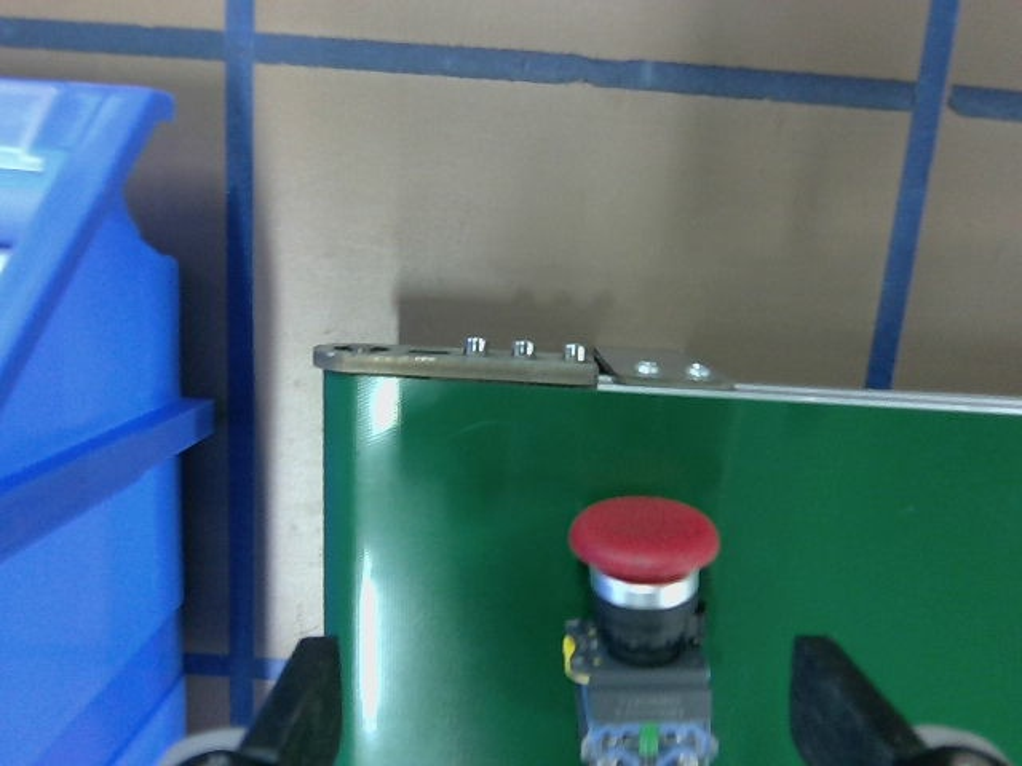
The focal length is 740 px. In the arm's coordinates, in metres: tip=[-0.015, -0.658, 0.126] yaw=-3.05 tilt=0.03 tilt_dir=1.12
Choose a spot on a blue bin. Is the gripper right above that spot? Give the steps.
Blue bin: pixel (98, 422)
Going straight down, the gripper lands at: (561, 549)
Error right in the image ≈ -0.135 m
Error up in the image ≈ 0.041 m
Image right, in the arm's axes = (cos(yaw), sin(yaw)) = (cos(-3.05), sin(-3.05)) = (-0.996, -0.091)
Image up, in the arm's axes = (-sin(yaw), cos(yaw)) = (0.091, -0.996)
Move = error right * image right + error up * image up = -0.135 * (-0.996, -0.091) + 0.041 * (0.091, -0.996) = (0.138, -0.029) m
New position = tip + move = (-0.015, -0.658) + (0.138, -0.029) = (0.123, -0.687) m
Length of the move = sqrt(0.138^2 + (-0.029)^2) = 0.141 m
Lined up (within 0.02 m)? 0.141 >= 0.02, so no
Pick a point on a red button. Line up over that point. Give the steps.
Red button: pixel (650, 541)
Going straight down, the gripper lands at: (561, 549)
Error right in the image ≈ 0.026 m
Error up in the image ≈ 0.006 m
Image right, in the arm's axes = (cos(yaw), sin(yaw)) = (cos(-3.05), sin(-3.05)) = (-0.996, -0.091)
Image up, in the arm's axes = (-sin(yaw), cos(yaw)) = (0.091, -0.996)
Move = error right * image right + error up * image up = 0.026 * (-0.996, -0.091) + 0.006 * (0.091, -0.996) = (-0.025, -0.008) m
New position = tip + move = (-0.015, -0.658) + (-0.025, -0.008) = (-0.040, -0.666) m
Length of the move = sqrt((-0.025)^2 + (-0.008)^2) = 0.026 m
Lined up before moving (within 0.02 m)? 0.026 >= 0.02, so no
